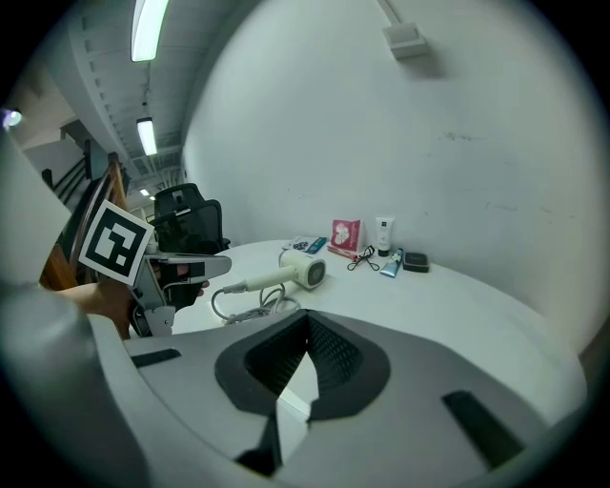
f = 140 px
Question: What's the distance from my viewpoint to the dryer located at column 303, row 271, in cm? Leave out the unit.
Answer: 30.1

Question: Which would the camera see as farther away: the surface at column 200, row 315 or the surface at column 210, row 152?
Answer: surface at column 210, row 152

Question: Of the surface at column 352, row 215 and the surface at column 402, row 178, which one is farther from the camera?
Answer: surface at column 352, row 215

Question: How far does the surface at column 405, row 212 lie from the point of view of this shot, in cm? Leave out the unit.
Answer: 32.9

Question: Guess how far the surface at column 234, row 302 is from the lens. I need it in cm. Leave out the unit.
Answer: 31.4

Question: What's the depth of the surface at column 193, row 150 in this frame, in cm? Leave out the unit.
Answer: 141.7

